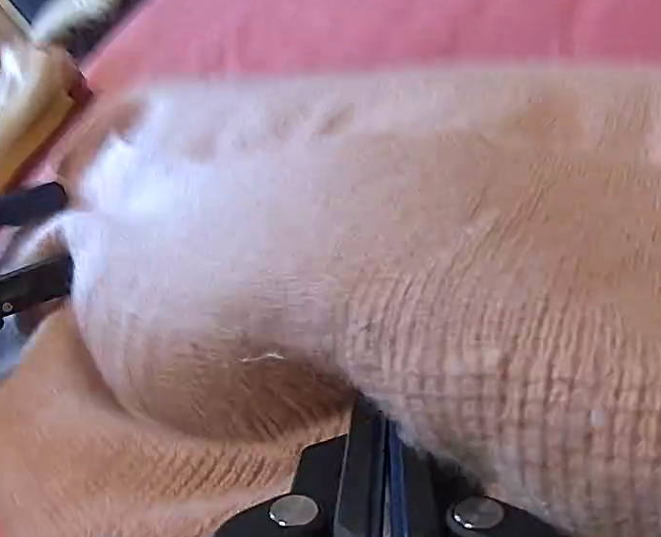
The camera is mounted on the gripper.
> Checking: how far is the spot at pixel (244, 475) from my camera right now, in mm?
144 mm.
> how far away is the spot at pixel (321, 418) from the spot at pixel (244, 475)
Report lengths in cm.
2.7 cm.
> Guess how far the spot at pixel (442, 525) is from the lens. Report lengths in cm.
7.9 cm.
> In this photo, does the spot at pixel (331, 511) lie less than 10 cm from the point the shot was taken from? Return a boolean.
True
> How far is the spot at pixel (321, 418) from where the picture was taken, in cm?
13.8 cm.
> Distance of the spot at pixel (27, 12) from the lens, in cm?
134.0 cm.
